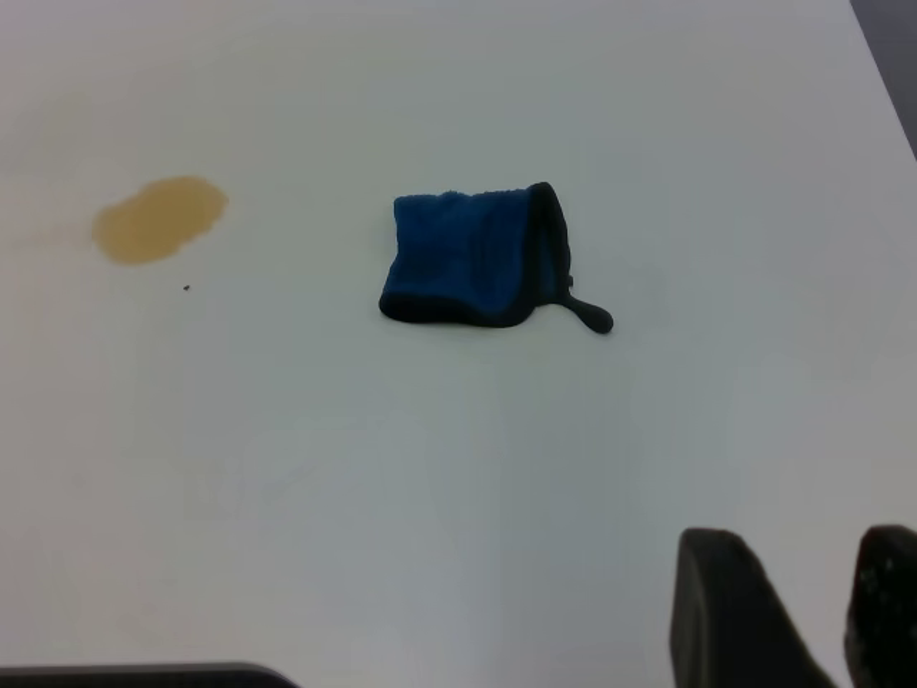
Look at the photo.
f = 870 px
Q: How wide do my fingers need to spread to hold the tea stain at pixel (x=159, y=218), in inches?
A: It's about 3.6 inches across.
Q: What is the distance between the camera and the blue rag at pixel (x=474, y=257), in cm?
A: I'd estimate 57.6 centimetres.
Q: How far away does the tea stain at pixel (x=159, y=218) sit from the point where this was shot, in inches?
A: About 24.4 inches from the camera.
